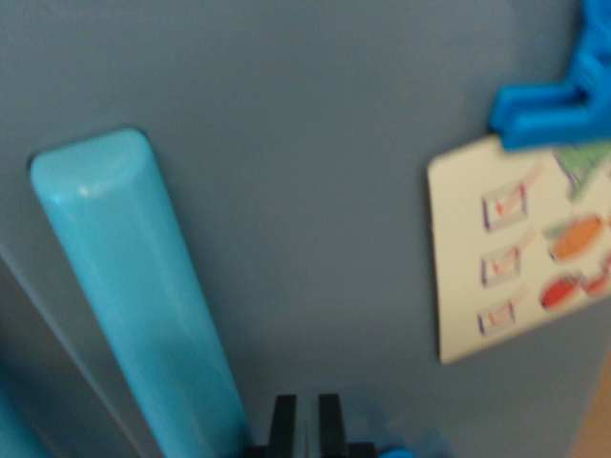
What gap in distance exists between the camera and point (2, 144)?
11.1 cm

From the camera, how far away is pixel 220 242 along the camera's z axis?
138mm

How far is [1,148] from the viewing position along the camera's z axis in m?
0.111

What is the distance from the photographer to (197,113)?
0.117 meters
